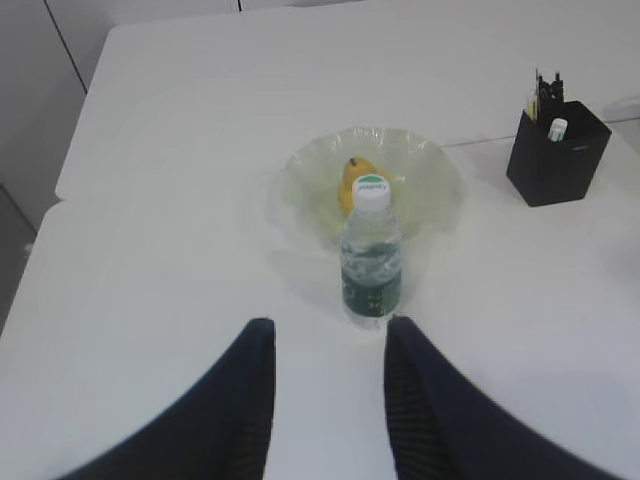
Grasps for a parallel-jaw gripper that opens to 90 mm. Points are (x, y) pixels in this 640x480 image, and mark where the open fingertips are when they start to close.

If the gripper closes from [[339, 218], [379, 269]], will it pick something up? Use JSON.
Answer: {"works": false, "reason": "slips"}

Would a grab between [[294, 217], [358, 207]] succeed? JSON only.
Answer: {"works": false, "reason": "finger_hits_object"}

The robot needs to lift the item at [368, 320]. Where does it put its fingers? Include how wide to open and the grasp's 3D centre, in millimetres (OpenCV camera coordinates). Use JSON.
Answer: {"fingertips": [[340, 221], [403, 210]], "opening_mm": 56, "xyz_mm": [44, -7, 419]}

